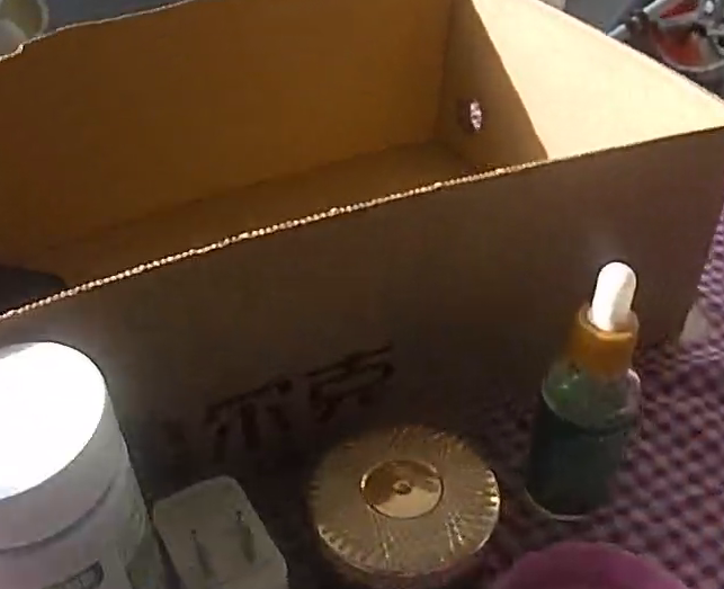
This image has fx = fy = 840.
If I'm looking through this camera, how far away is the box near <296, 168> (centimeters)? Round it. 45 cm
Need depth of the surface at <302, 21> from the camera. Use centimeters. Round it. 41 cm
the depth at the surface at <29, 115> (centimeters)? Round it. 36 cm
